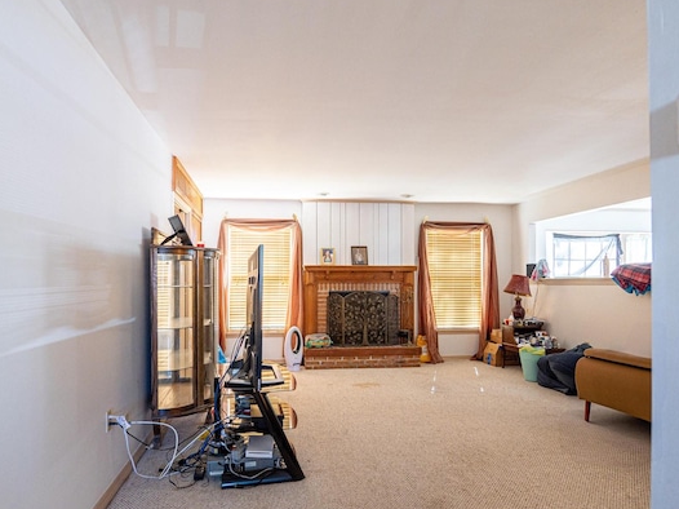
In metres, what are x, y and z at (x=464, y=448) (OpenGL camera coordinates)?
(0.86, -1.35, -2.85)

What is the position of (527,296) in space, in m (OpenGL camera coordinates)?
(2.64, -0.60, -5.95)

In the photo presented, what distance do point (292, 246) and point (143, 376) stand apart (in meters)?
3.33

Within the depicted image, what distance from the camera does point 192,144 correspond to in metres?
3.54

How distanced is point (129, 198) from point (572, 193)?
4.93 meters

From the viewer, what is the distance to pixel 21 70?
1437 mm

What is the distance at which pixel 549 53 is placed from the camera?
2204 millimetres

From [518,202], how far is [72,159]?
6.01m

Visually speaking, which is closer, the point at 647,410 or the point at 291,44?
the point at 291,44

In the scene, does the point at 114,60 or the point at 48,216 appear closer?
the point at 48,216

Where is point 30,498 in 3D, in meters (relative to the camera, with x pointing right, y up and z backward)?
(-1.09, -0.86, -1.38)

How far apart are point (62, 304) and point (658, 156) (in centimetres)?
199

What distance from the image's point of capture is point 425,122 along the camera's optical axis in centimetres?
312

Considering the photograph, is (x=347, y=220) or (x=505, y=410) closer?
(x=505, y=410)

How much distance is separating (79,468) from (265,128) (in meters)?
2.46

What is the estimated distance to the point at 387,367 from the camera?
5632 mm

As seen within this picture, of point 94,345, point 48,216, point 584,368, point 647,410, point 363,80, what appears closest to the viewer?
point 48,216

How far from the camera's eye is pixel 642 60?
7.46 ft

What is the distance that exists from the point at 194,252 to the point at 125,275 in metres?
0.57

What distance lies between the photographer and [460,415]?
361cm

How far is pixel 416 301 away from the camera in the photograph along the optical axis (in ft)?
20.6

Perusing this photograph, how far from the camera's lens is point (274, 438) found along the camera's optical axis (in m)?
2.44

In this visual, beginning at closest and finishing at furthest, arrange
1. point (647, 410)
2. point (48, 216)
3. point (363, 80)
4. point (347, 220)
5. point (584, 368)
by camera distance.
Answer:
point (48, 216), point (363, 80), point (647, 410), point (584, 368), point (347, 220)
